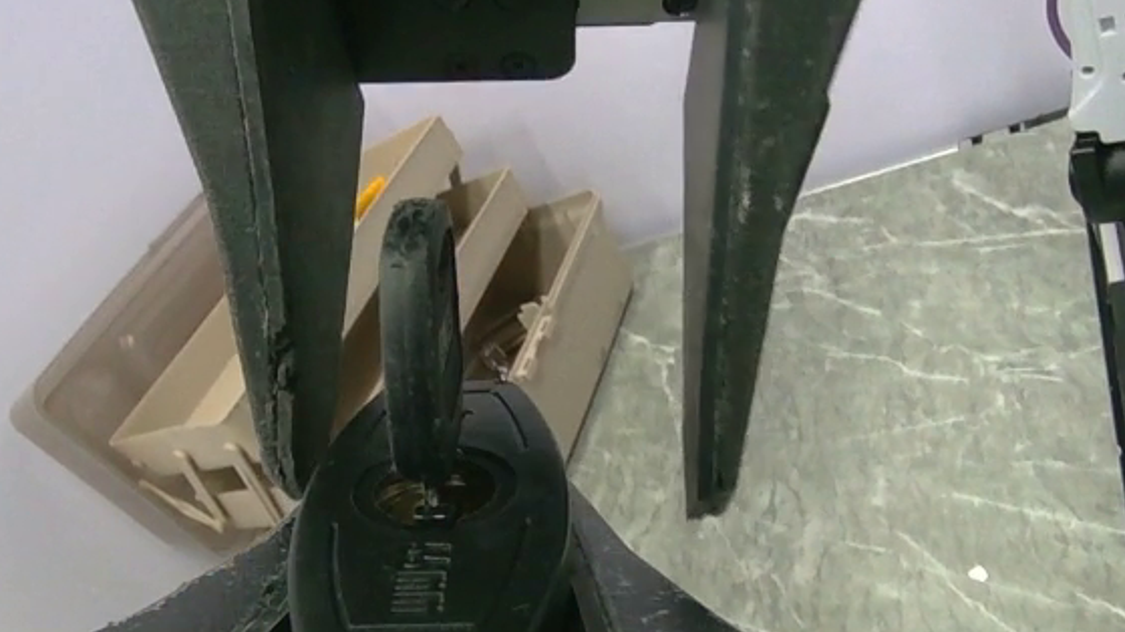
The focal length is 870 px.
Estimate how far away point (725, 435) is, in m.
0.109
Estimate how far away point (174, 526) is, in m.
0.748
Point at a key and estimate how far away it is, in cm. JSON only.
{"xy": [421, 337], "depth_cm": 8.7}
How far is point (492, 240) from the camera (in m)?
0.793
